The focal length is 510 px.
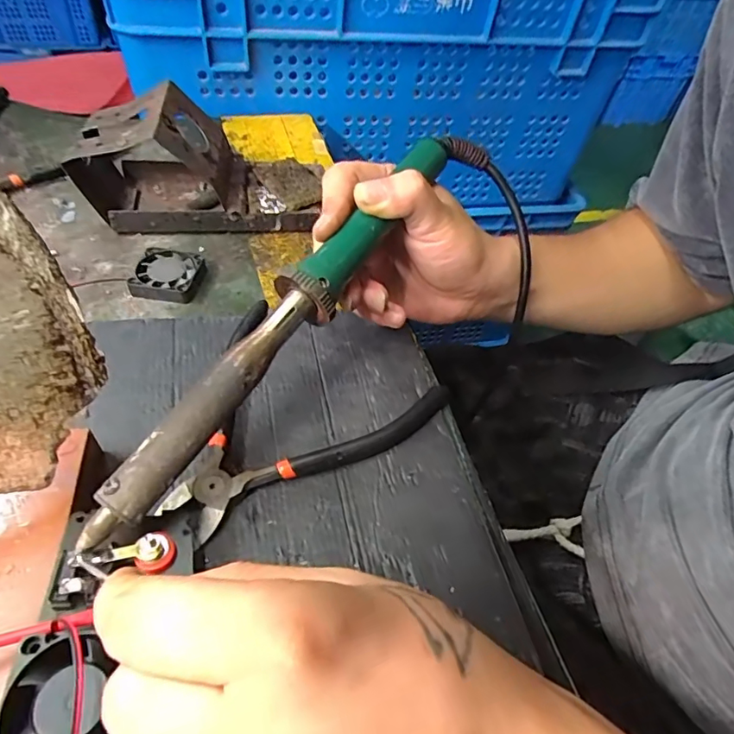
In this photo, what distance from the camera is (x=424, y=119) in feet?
1.900

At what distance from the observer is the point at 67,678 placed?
164mm

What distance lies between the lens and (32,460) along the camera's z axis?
0.209 m

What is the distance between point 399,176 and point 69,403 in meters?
0.184

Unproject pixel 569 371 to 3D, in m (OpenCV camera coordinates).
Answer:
(0.178, 0.004, 0.448)

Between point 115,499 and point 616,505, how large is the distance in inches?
12.56

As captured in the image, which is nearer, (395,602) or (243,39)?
(395,602)

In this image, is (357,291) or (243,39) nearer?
(357,291)

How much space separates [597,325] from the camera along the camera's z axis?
38.1 centimetres

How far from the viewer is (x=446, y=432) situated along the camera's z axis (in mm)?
289

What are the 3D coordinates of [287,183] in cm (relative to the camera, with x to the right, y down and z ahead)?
(-6.3, -14.5, 40.2)

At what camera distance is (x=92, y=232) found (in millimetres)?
372

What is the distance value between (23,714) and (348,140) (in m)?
0.565

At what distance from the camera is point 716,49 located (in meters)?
0.273

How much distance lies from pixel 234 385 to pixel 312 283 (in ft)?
0.193

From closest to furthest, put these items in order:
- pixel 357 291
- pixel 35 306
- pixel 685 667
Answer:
pixel 35 306 < pixel 357 291 < pixel 685 667

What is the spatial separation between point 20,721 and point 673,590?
0.331m

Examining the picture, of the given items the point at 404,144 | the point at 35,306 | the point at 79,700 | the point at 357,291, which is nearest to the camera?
the point at 79,700

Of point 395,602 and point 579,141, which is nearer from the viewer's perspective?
point 395,602

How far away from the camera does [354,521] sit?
0.249 metres

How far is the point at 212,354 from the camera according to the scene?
12.14 inches

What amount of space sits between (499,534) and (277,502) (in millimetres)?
112

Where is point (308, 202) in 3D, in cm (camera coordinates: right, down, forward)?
(-4.5, -12.6, 39.2)
